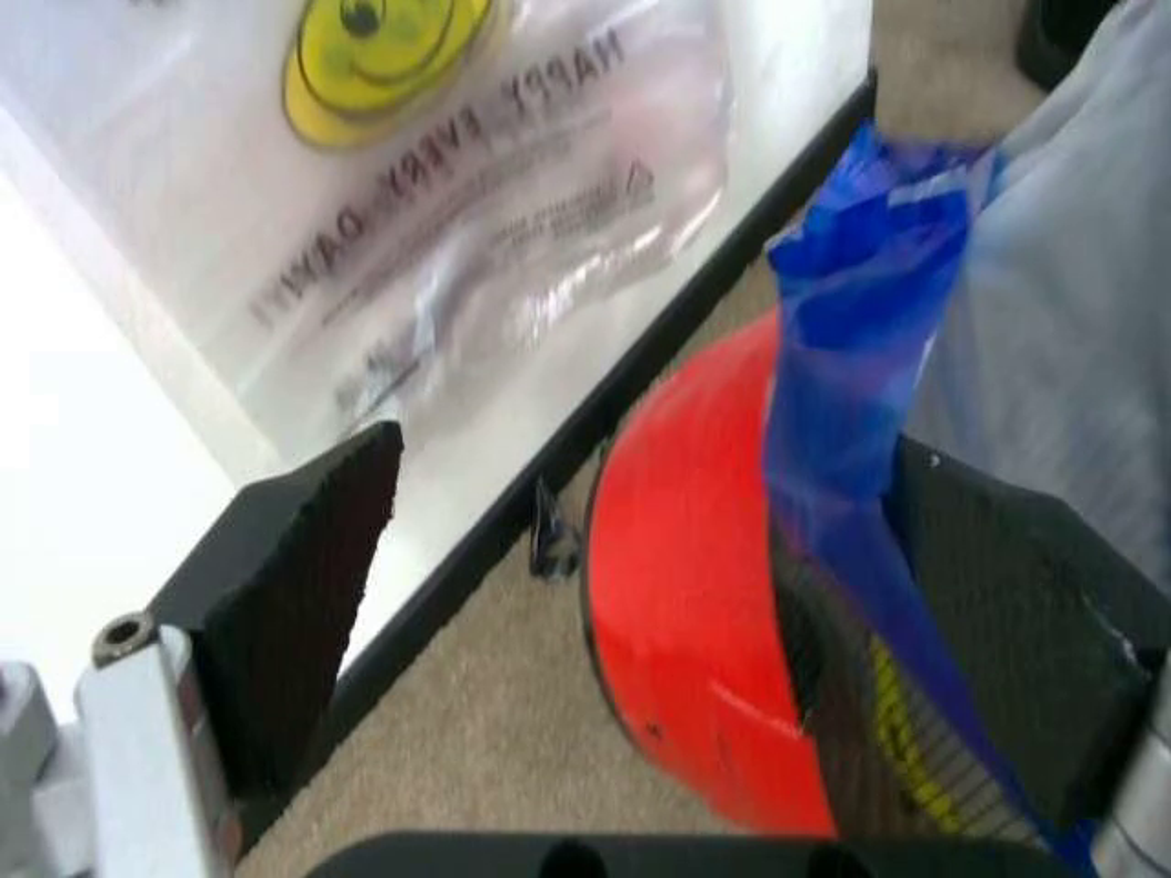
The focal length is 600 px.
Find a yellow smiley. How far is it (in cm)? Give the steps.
Position in the image: (368, 55)
Opposite edges: (286, 74), (454, 74)
Span in pixels = 454 − 286 = 168 px
Actual span ≈ 8.5 cm
Distance from the camera = focal length × actual span ÷ span in pixels = 600 × 8.5 ÷ 168 = 30.4 cm
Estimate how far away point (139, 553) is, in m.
0.364
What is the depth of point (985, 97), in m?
0.703
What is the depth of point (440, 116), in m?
0.334
